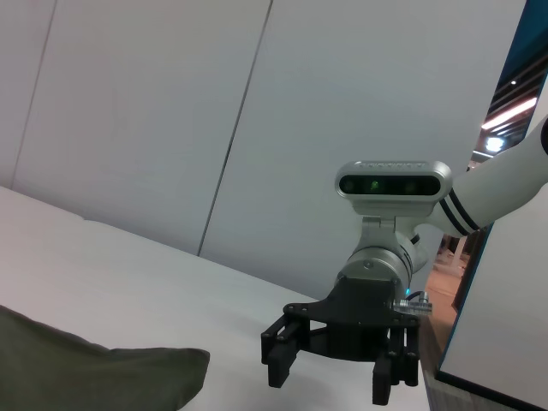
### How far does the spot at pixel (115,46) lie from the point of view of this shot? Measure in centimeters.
91.3 centimetres

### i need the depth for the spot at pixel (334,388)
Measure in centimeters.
53.3 centimetres

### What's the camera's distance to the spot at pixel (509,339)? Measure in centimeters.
187.0 centimetres

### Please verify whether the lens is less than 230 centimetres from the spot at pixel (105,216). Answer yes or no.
Yes

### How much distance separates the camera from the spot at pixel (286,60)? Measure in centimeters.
86.8 centimetres

